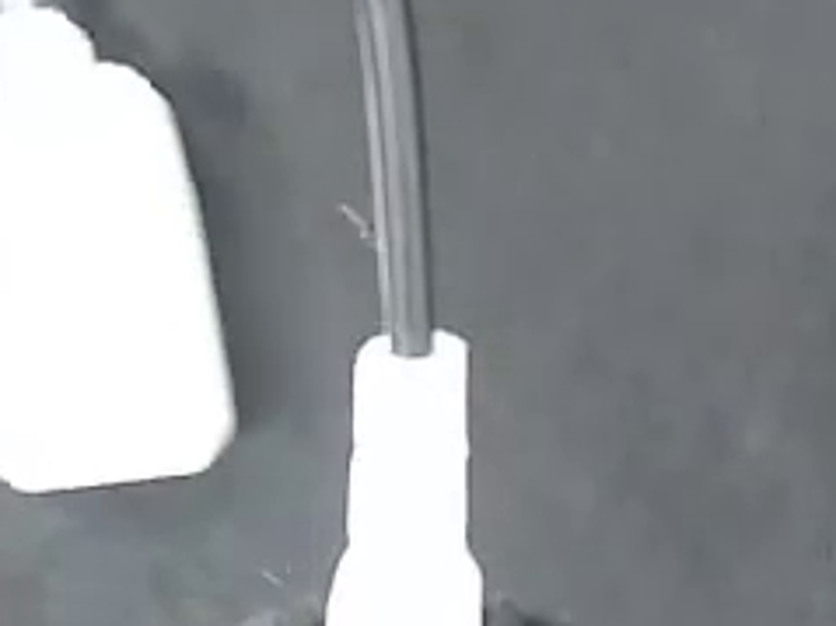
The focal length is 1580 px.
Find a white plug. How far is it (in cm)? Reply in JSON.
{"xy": [61, 218], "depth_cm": 20.3}
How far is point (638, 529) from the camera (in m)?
0.227
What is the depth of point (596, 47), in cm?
21.4
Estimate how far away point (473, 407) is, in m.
0.224
